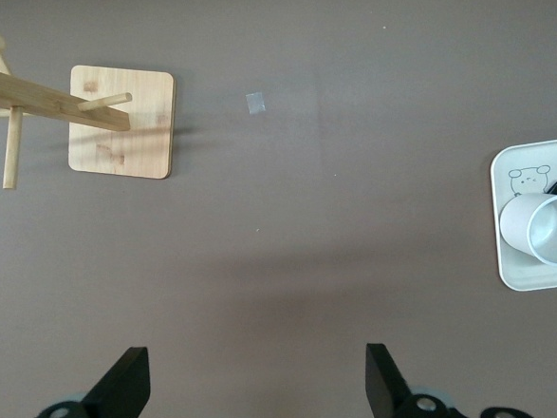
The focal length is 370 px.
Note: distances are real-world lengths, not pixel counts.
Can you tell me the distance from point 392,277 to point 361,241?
7.6 centimetres

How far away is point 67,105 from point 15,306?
0.41 meters

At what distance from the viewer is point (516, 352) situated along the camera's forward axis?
569mm

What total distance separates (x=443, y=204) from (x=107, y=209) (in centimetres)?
52.8

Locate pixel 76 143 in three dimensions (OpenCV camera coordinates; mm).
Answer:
(-316, -102, 578)

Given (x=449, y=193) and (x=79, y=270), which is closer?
(x=449, y=193)

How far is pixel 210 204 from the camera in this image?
580mm

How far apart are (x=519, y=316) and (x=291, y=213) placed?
0.39 metres

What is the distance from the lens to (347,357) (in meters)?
0.59

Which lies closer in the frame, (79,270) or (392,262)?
(392,262)

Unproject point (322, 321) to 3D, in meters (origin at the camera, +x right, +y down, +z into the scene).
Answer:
(0.070, 0.181, 0.587)

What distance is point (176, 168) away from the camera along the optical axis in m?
0.58

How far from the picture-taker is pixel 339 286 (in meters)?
0.58

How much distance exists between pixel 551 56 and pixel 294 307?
1.736ft

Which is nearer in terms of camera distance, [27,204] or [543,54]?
[543,54]

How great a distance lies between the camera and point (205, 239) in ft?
1.93

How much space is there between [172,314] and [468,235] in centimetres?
48.7

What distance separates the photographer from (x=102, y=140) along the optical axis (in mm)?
573

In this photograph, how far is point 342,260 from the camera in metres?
0.57

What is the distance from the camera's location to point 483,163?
54.4cm

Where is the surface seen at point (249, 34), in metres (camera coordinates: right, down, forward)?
(-0.044, -0.259, 0.549)
